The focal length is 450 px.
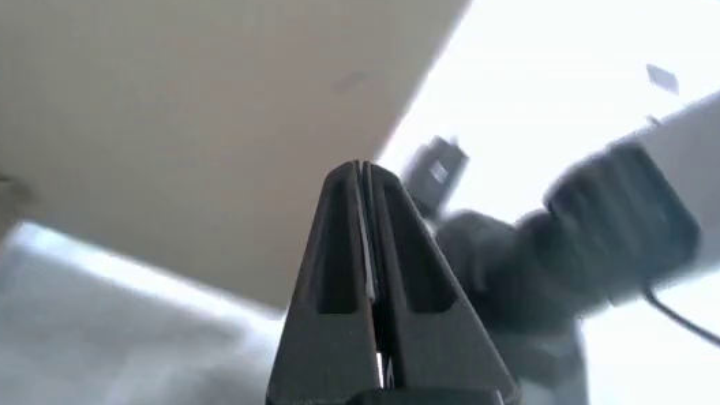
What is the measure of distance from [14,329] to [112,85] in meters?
0.51

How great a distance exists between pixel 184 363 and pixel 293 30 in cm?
59.0

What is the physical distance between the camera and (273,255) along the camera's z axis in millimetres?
579

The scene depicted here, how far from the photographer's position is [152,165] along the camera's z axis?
1.500 feet

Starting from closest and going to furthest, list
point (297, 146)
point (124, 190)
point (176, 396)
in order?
point (297, 146), point (124, 190), point (176, 396)

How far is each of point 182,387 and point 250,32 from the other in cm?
58.6

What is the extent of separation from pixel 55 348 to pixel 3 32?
511 mm

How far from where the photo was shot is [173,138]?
41.3cm

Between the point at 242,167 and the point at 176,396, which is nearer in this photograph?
the point at 242,167

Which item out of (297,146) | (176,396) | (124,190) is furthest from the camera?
(176,396)

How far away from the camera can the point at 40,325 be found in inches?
25.34

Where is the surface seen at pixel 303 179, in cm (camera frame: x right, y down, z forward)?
(-5.6, -2.3, 43.5)

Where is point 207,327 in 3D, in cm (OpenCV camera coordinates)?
(-25.4, 20.9, 72.1)

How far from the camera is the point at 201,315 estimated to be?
28.63 inches

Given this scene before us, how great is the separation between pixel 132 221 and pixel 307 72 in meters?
0.39

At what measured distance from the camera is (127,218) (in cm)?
57.0

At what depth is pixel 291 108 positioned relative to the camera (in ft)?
1.17

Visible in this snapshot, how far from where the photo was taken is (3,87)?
378 mm

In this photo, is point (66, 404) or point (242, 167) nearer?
point (242, 167)

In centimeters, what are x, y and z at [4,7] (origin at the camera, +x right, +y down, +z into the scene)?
(-26.1, -14.3, 30.1)

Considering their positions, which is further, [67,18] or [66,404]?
[66,404]

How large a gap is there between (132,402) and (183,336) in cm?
11.8

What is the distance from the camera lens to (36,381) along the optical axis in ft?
2.00
